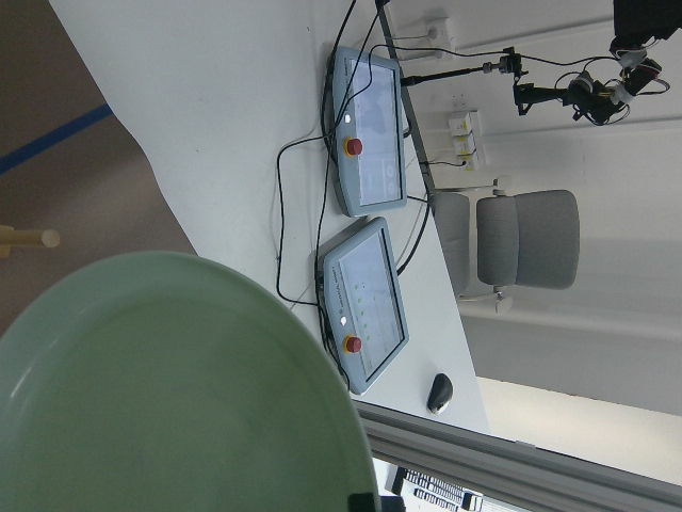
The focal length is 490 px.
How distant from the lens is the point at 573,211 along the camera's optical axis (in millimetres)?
2044

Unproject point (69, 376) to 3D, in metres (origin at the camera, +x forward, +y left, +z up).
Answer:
(0.210, 0.115, -0.050)

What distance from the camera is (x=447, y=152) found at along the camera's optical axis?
8.159 ft

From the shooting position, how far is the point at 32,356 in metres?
0.202

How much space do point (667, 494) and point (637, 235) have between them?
217.2 centimetres

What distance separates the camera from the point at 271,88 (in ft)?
2.469

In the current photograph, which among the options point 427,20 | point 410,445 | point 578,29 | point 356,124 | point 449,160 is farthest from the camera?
point 449,160

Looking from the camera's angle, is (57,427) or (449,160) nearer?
(57,427)

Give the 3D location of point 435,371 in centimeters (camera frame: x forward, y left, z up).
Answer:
(129.0, -24.6, -29.6)

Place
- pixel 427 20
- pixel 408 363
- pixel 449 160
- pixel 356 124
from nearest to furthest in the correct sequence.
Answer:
pixel 356 124 < pixel 408 363 < pixel 427 20 < pixel 449 160

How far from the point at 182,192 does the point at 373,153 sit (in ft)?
1.377

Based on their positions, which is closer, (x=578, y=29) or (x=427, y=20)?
(x=578, y=29)

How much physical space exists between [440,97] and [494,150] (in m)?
0.361

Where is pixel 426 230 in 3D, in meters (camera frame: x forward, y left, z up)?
(1.209, -0.210, 0.066)

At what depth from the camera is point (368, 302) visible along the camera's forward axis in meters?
0.953

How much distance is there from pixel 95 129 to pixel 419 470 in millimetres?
439

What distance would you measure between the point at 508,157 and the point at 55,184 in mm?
2223

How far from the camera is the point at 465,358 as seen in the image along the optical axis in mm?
1450

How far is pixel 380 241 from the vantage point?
979 mm

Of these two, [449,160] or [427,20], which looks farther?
[449,160]

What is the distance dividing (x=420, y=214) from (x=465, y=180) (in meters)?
1.449

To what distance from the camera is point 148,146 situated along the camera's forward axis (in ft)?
1.942

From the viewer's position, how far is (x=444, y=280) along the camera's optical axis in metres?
1.311
